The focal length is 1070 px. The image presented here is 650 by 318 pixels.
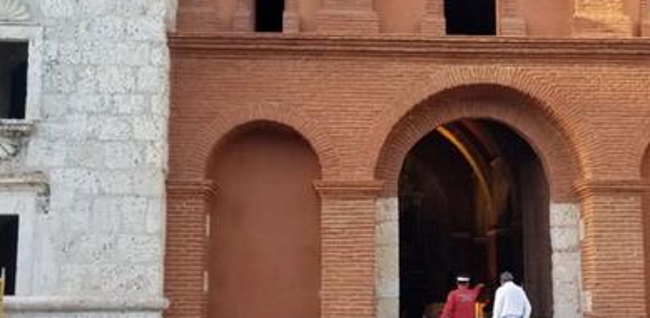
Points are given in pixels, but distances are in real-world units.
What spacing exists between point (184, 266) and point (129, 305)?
950mm

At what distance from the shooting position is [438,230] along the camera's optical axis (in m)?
23.0

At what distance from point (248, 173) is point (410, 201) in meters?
9.20

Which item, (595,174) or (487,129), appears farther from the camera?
(487,129)

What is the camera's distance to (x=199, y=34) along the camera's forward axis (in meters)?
13.8

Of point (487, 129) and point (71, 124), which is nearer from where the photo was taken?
point (71, 124)

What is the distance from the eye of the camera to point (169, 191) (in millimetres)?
13590

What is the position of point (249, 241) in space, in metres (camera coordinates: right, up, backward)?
(-0.99, -1.09, -14.19)

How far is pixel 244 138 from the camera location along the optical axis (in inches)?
562

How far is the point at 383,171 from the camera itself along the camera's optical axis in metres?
14.2

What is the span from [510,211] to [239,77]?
22.4 feet

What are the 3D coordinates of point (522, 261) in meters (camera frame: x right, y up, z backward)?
(3.33, -1.74, -17.89)

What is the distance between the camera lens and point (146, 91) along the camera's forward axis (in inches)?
527

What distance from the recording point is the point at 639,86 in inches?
552

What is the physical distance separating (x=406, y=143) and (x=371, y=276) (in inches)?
75.6

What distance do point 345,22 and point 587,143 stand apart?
11.7 feet

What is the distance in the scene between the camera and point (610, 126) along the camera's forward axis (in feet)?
45.7

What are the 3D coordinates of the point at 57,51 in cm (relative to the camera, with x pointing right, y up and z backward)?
(-331, 134, -1342)

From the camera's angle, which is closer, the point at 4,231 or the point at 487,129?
the point at 4,231

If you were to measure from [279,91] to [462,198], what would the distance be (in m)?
9.56

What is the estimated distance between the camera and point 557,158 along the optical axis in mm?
14388
